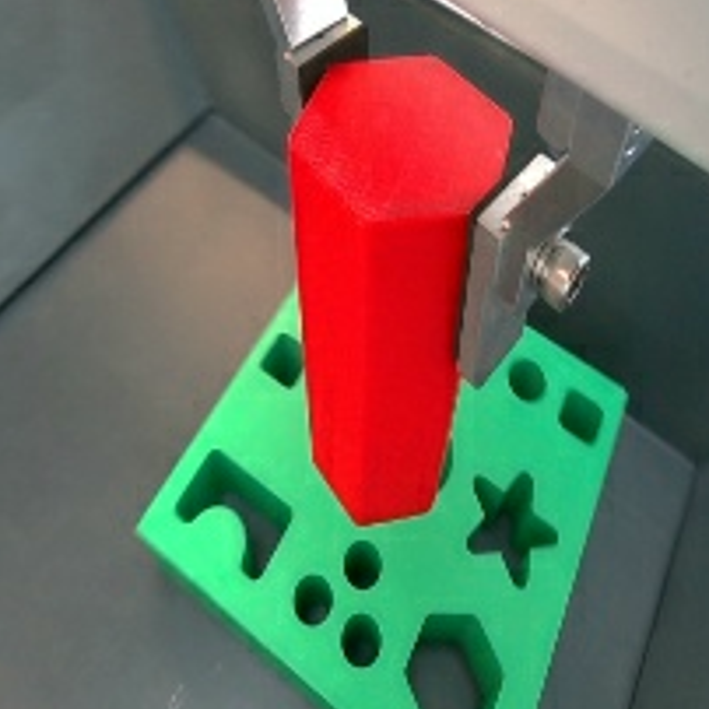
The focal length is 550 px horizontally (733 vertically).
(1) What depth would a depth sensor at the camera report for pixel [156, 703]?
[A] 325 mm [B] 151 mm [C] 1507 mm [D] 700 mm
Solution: [A] 325 mm
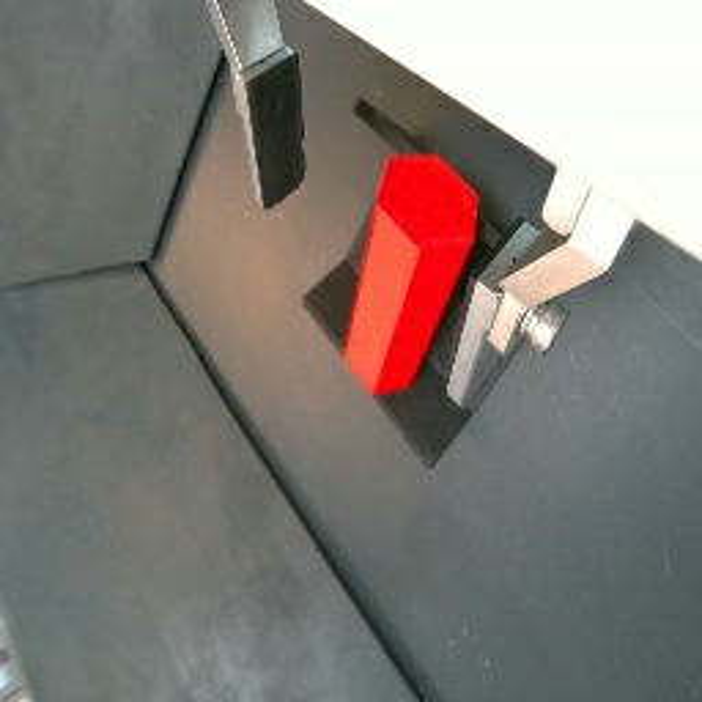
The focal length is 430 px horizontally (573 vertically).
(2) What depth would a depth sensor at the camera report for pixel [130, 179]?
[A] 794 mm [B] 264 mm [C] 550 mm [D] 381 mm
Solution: [D] 381 mm
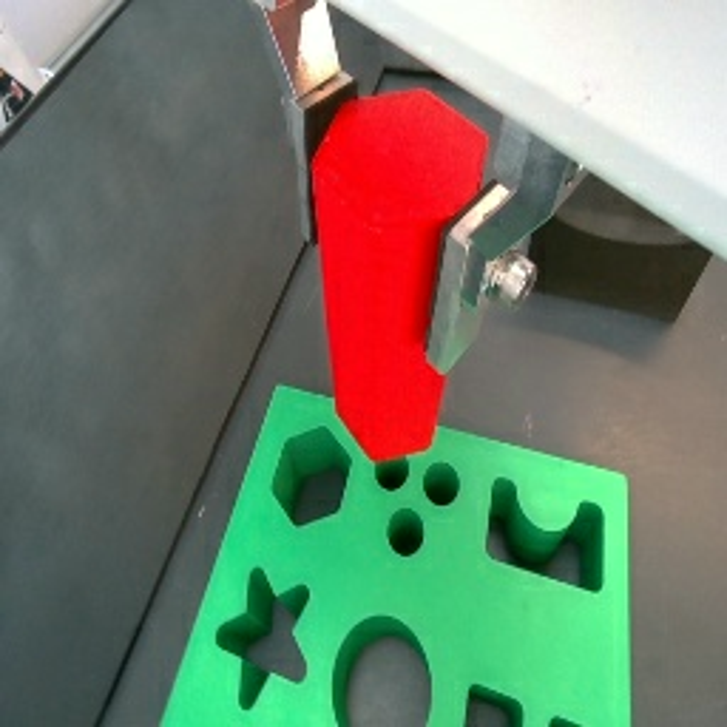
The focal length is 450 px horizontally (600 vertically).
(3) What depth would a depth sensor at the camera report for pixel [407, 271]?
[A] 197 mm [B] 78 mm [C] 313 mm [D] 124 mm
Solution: [D] 124 mm
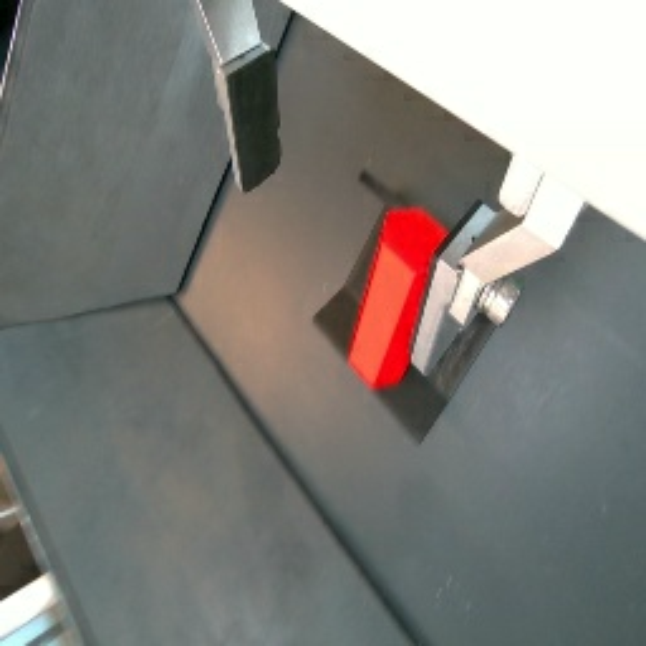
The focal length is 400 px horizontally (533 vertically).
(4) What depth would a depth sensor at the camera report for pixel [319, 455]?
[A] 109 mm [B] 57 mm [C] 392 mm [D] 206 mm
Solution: [C] 392 mm
